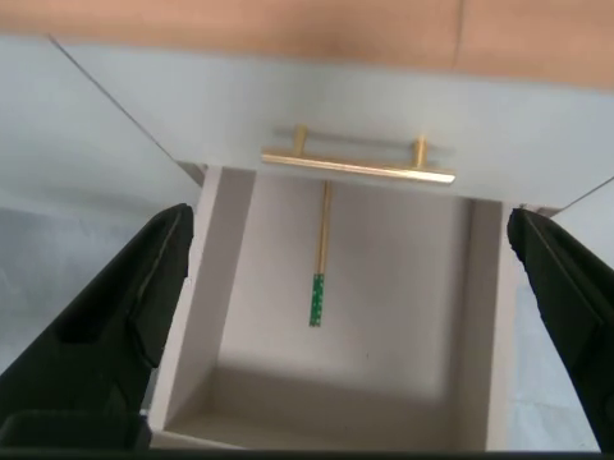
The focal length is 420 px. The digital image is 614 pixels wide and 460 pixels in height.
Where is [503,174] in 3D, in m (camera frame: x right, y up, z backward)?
(0.178, 0.050, -0.369)

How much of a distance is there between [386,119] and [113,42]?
0.601ft

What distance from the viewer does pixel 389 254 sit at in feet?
1.943

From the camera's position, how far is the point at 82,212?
83.7 cm

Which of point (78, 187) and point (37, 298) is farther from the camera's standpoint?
point (37, 298)

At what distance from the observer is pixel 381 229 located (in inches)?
23.72

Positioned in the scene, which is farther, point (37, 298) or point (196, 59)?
point (37, 298)

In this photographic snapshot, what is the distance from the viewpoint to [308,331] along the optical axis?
0.577m

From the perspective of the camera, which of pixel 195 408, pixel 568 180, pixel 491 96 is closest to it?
pixel 491 96

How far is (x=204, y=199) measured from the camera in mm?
476

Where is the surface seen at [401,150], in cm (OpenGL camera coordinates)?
(8.0, 6.8, -35.0)

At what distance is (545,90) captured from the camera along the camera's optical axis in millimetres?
244

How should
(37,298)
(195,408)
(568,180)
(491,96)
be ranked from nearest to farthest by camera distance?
(491,96), (568,180), (195,408), (37,298)

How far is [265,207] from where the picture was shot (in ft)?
2.021

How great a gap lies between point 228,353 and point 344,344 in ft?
0.528

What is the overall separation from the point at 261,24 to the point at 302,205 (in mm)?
401

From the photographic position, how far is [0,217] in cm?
110.7

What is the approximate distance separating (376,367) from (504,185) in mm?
294

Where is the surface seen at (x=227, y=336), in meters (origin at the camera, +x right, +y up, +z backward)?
(-0.111, -0.149, -0.587)

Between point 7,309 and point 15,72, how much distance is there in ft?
3.141

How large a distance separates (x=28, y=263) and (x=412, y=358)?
99.7 cm

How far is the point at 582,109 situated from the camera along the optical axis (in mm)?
257

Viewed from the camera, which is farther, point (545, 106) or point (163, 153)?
point (163, 153)
